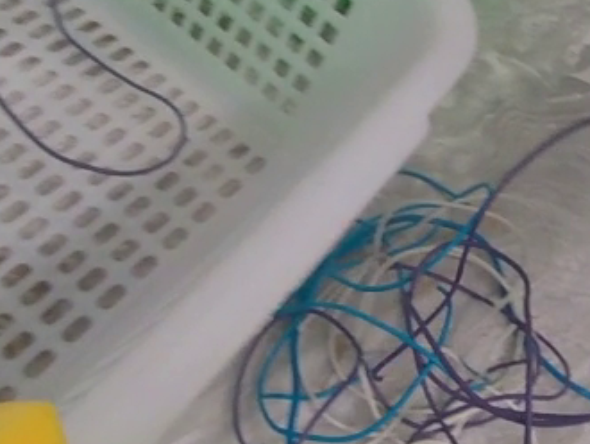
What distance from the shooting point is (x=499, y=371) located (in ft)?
0.94

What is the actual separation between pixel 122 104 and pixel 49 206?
5.5 cm

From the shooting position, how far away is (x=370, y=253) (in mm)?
299

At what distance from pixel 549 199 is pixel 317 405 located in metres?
0.16

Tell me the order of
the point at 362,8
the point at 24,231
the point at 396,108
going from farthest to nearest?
the point at 24,231 > the point at 362,8 > the point at 396,108

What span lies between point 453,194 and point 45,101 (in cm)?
17.8

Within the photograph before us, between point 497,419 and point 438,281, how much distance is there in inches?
2.40

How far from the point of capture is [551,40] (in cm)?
38.6

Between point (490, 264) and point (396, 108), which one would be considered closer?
point (396, 108)

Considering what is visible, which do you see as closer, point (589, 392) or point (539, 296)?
point (589, 392)

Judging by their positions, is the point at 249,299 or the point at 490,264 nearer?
the point at 249,299

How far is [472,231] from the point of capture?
313mm

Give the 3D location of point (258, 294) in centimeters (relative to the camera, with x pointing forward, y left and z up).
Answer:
(16.9, 0.8, -1.7)

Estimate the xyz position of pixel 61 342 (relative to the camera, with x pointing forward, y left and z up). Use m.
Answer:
(0.253, 0.078, -0.040)

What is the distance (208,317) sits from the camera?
0.536 feet

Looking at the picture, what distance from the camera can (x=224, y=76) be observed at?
0.30 metres

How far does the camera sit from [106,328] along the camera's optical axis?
10.22 inches

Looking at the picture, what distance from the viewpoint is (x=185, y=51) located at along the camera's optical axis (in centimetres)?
30.9

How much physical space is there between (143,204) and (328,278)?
7.8 centimetres

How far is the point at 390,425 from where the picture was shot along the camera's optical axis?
268 millimetres

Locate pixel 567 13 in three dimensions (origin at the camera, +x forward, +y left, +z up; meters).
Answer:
(0.400, -0.164, 0.126)

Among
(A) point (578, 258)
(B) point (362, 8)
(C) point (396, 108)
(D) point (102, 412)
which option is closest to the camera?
(D) point (102, 412)
